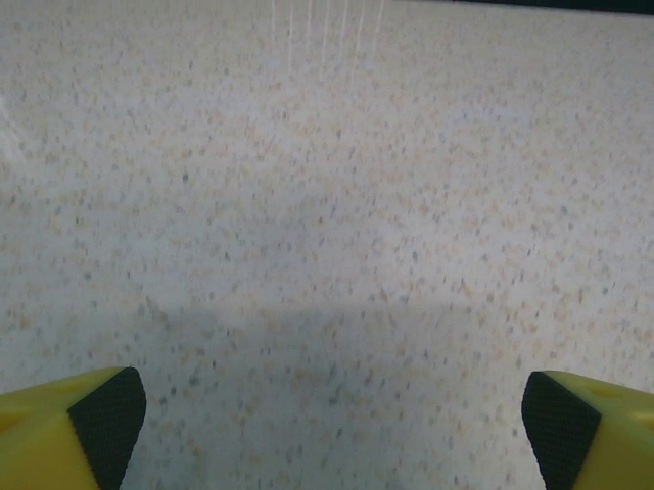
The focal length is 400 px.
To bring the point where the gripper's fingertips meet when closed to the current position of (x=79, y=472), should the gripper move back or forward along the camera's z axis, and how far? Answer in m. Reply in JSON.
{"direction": "back", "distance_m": 0.022}

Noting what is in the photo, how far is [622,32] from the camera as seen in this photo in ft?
1.239

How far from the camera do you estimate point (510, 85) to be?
0.988ft

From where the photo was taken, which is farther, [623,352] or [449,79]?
[449,79]

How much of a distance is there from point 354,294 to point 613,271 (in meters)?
0.137

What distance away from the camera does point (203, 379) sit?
152mm

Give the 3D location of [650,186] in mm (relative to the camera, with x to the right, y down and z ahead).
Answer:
(200, -36, 244)

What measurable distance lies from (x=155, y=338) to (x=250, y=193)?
88 millimetres

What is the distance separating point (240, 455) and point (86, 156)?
0.178 meters

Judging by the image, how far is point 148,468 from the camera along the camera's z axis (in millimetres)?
133

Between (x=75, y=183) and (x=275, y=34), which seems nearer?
(x=75, y=183)

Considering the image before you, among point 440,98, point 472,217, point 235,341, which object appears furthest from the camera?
point 440,98

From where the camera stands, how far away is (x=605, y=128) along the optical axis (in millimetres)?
278

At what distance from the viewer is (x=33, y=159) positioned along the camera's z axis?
0.211 metres

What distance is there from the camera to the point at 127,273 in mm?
176

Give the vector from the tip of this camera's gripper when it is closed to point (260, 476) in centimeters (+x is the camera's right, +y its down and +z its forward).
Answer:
(-2.4, 4.5, 4.1)

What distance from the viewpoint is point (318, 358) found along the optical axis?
0.161 meters

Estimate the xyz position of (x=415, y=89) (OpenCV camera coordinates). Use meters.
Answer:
(0.064, -0.112, 0.286)

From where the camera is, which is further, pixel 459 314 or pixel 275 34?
pixel 275 34

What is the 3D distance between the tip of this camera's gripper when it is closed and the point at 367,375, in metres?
0.069

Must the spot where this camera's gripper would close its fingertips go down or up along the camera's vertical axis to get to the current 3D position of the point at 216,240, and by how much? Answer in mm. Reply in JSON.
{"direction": "up", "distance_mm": 36}

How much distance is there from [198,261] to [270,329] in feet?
0.156

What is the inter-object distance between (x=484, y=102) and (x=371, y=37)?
0.112 metres

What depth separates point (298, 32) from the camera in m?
0.322

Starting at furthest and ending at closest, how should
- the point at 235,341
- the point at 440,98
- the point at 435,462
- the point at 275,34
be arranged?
the point at 275,34 → the point at 440,98 → the point at 235,341 → the point at 435,462

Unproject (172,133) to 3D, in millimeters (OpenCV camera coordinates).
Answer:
(-91, -66, 234)

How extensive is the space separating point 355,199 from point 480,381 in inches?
4.23
